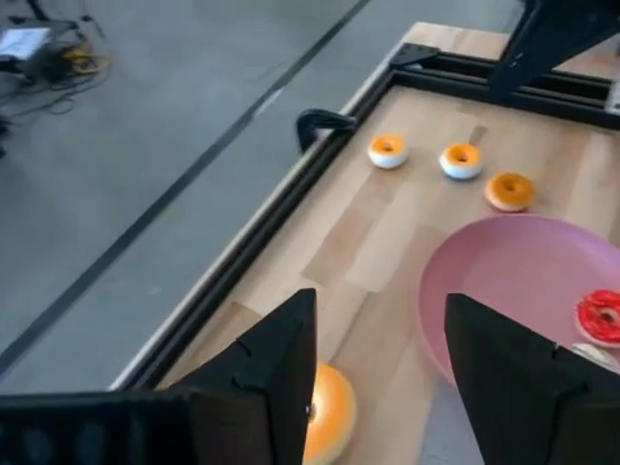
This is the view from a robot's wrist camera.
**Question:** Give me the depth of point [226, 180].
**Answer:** From where the picture was taken, point [226, 180] is about 6.1 ft away.

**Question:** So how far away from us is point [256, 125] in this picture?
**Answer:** Relative to the camera, point [256, 125] sits at a depth of 6.8 ft.

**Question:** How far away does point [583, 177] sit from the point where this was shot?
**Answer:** The camera depth at point [583, 177] is 1.4 ft.

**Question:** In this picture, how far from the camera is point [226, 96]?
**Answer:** The picture puts point [226, 96] at a depth of 7.5 ft.

